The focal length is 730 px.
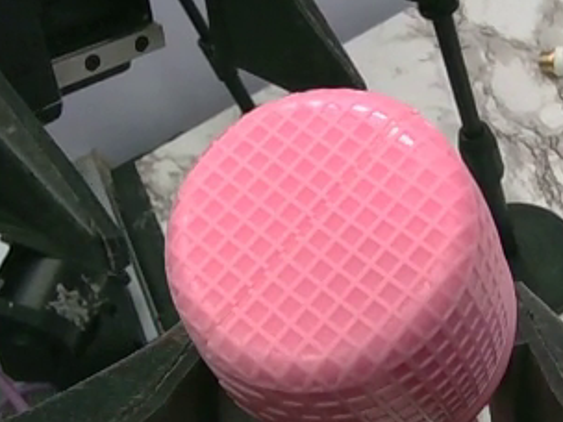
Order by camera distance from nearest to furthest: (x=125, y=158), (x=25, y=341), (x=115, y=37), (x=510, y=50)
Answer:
(x=115, y=37) → (x=25, y=341) → (x=510, y=50) → (x=125, y=158)

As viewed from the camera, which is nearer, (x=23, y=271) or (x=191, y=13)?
(x=23, y=271)

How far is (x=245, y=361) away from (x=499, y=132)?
0.583m

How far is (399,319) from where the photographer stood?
0.079 m

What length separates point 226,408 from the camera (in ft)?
0.364

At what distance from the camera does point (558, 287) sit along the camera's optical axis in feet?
1.621

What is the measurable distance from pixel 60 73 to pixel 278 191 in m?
0.184

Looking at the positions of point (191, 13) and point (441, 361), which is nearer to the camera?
point (441, 361)

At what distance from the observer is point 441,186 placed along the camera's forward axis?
0.271 ft

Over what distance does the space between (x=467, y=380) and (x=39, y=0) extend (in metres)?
0.200

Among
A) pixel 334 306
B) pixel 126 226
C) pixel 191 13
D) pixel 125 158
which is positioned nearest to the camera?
pixel 334 306

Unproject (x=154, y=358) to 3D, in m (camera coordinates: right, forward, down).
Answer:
(-0.017, 0.106, 0.020)

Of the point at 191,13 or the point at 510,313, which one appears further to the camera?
the point at 191,13

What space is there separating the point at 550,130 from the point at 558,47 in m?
0.112

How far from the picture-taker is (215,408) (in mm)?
106

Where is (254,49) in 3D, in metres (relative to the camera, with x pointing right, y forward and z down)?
(-0.009, 0.257, -0.056)

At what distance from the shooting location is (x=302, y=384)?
81 mm

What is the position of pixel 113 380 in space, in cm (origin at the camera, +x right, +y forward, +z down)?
(-2.1, 9.8, 2.2)

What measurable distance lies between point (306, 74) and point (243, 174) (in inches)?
6.22

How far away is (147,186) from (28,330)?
28.4 centimetres

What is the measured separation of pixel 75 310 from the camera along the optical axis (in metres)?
0.518

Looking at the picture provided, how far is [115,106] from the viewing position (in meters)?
0.805

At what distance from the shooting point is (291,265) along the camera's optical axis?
0.276 ft
